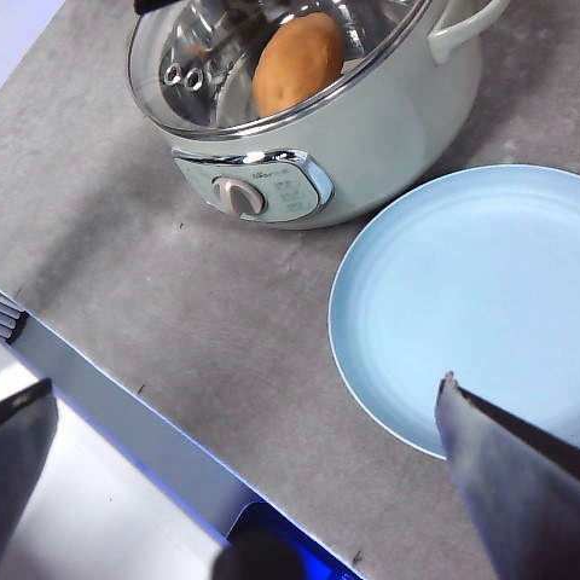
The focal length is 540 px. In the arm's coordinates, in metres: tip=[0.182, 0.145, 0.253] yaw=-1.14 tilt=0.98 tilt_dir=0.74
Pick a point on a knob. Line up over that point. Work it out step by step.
Knob: at (237, 196)
Spot straight below the gripper: (416, 528)
Error right in the picture ~ -0.075 m
Error up in the picture ~ 0.205 m
Picture right, in the arm's axes = (cos(yaw), sin(yaw)) = (cos(-1.14), sin(-1.14)) = (0.418, -0.909)
Picture up, in the arm's axes = (-sin(yaw), cos(yaw)) = (0.909, 0.418)
Move = error right * picture right + error up * picture up = -0.075 * (0.418, -0.909) + 0.205 * (0.909, 0.418) = (0.155, 0.154) m
New position = tip + move = (0.182, 0.145) + (0.155, 0.154) = (0.337, 0.299) m
Length of the move = sqrt(0.155**2 + 0.154**2) = 0.218 m
Lined up to begin with (within 0.02 m)? 0.218 >= 0.02, so no
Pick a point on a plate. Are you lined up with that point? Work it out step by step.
Plate: at (487, 277)
Spot straight below the gripper: (416, 528)
Error right in the picture ~ 0.072 m
Error up in the picture ~ 0.150 m
Picture right, in the arm's axes = (cos(yaw), sin(yaw)) = (cos(-1.14), sin(-1.14)) = (0.418, -0.909)
Picture up, in the arm's axes = (-sin(yaw), cos(yaw)) = (0.909, 0.418)
Move = error right * picture right + error up * picture up = 0.072 * (0.418, -0.909) + 0.150 * (0.909, 0.418) = (0.166, -0.003) m
New position = tip + move = (0.182, 0.145) + (0.166, -0.003) = (0.348, 0.142) m
Length of the move = sqrt(0.166**2 + (-0.003)**2) = 0.166 m
Lined up (within 0.02 m)? 0.166 >= 0.02, so no
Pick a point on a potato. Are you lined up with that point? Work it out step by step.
Potato: at (302, 59)
Spot straight below the gripper: (416, 528)
Error right in the picture ~ -0.015 m
Error up in the picture ~ 0.294 m
Picture right, in the arm's axes = (cos(yaw), sin(yaw)) = (cos(-1.14), sin(-1.14)) = (0.418, -0.909)
Picture up, in the arm's axes = (-sin(yaw), cos(yaw)) = (0.909, 0.418)
Move = error right * picture right + error up * picture up = -0.015 * (0.418, -0.909) + 0.294 * (0.909, 0.418) = (0.261, 0.137) m
New position = tip + move = (0.182, 0.145) + (0.261, 0.137) = (0.443, 0.282) m
Length of the move = sqrt(0.261**2 + 0.137**2) = 0.295 m
Lined up (within 0.02 m)? 0.295 >= 0.02, so no
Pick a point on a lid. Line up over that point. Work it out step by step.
Lid: at (195, 48)
Spot straight below the gripper: (416, 528)
Error right in the picture ~ -0.110 m
Error up in the picture ~ 0.366 m
Picture right, in the arm's axes = (cos(yaw), sin(yaw)) = (cos(-1.14), sin(-1.14)) = (0.418, -0.909)
Picture up, in the arm's axes = (-sin(yaw), cos(yaw)) = (0.909, 0.418)
Move = error right * picture right + error up * picture up = -0.110 * (0.418, -0.909) + 0.366 * (0.909, 0.418) = (0.287, 0.253) m
New position = tip + move = (0.182, 0.145) + (0.287, 0.253) = (0.469, 0.398) m
Length of the move = sqrt(0.287**2 + 0.253**2) = 0.383 m
Lined up to begin with (within 0.02 m)? 0.383 >= 0.02, so no
